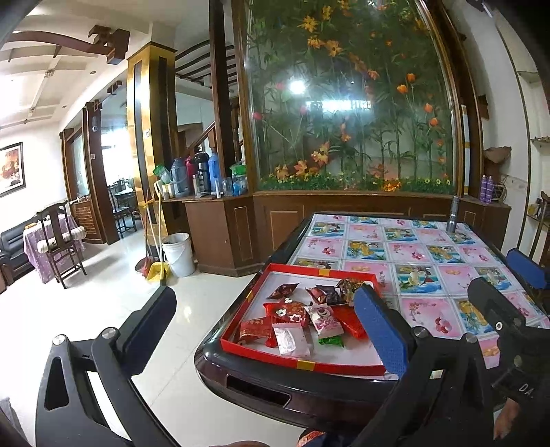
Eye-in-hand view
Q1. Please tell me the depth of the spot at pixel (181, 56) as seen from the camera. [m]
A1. 2.40 m

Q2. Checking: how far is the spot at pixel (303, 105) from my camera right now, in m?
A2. 1.43 m

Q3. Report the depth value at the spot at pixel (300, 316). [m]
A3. 0.32 m

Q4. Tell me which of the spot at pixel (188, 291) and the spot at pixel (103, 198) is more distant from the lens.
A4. the spot at pixel (103, 198)

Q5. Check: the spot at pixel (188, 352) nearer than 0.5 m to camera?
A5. no

